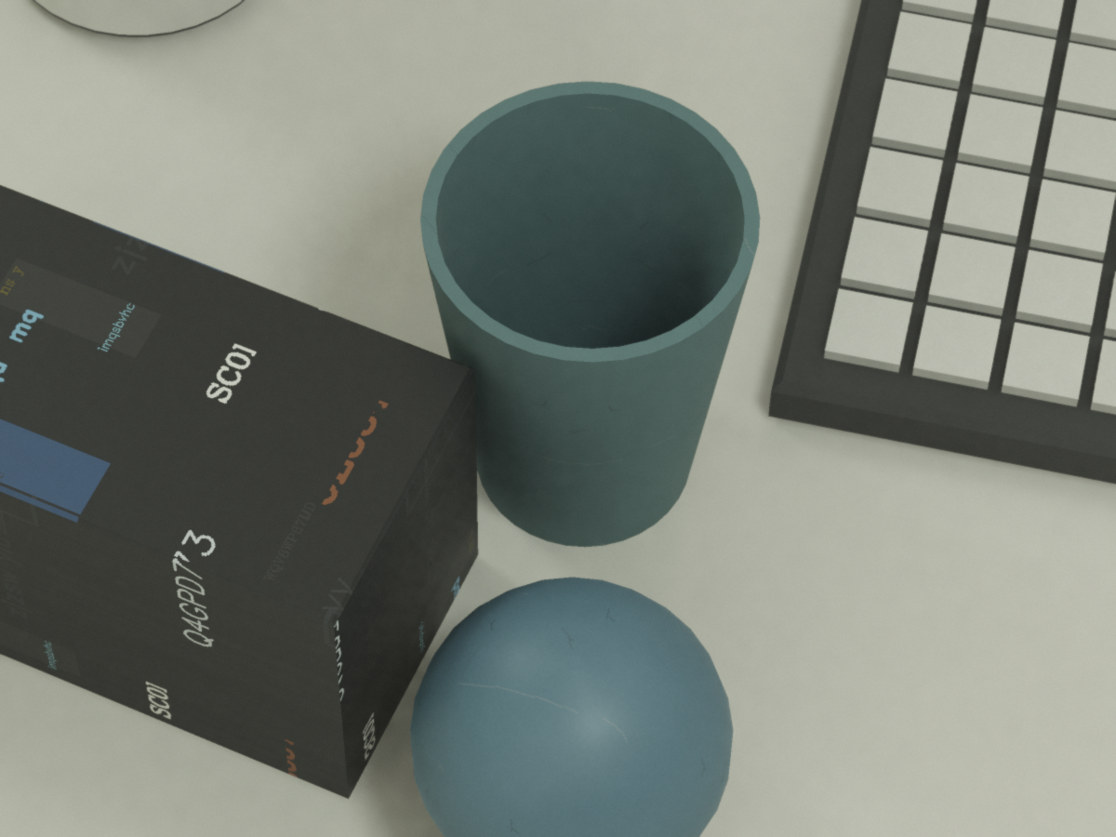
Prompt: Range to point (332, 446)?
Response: 73.6 cm, roughly.

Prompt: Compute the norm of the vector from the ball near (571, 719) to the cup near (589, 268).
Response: Around 12.1 cm.

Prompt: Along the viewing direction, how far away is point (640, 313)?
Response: Approximately 81.2 cm.

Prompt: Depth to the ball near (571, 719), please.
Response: I'd say 72.2 cm.

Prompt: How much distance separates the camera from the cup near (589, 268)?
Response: Somewhere near 80.5 cm.

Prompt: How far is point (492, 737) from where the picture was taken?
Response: Close to 72.5 cm.

